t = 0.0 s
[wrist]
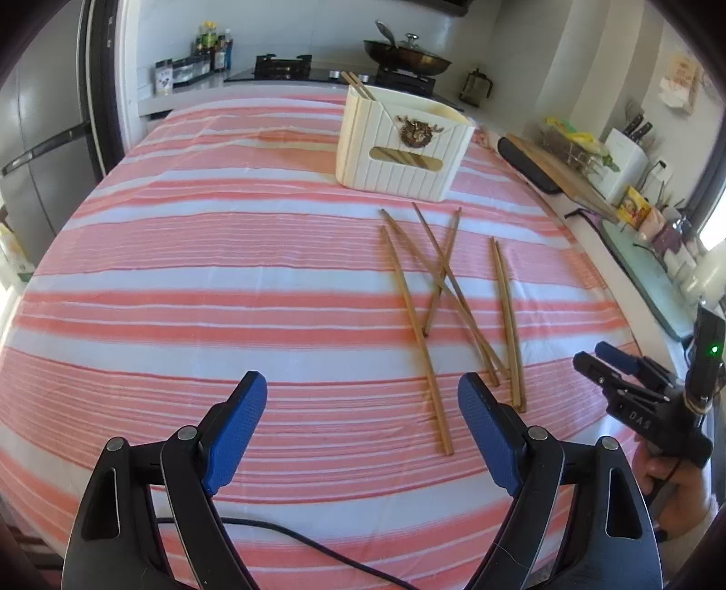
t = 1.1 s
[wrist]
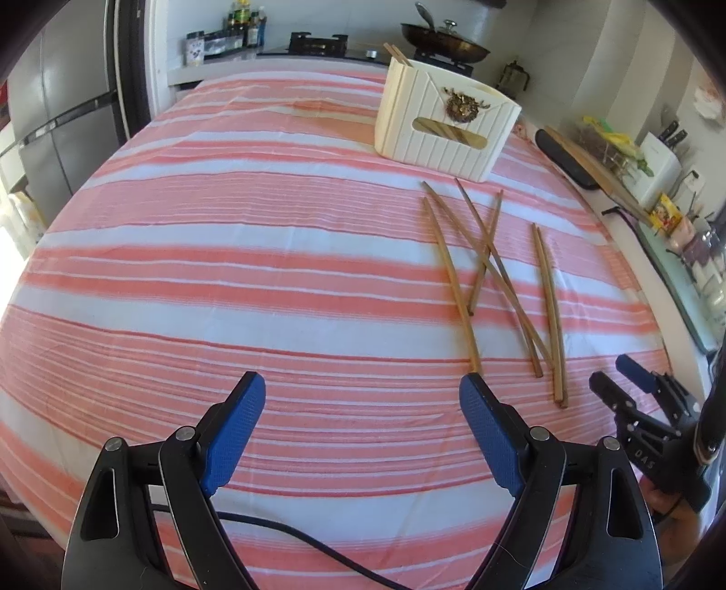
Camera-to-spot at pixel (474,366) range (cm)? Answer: 17.3cm
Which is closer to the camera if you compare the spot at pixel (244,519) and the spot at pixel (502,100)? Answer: the spot at pixel (244,519)
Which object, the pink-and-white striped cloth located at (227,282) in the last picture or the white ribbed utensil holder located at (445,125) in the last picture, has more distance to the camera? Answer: the white ribbed utensil holder
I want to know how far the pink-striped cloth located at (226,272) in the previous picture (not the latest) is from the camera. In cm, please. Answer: 22.7cm
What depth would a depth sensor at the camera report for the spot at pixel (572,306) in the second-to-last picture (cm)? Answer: 30.0cm
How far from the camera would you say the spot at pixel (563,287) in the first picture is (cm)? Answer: 32.0cm
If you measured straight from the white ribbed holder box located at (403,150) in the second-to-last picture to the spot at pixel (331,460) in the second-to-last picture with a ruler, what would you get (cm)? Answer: 32.8cm
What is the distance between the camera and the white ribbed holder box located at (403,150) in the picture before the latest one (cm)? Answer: 30.5cm
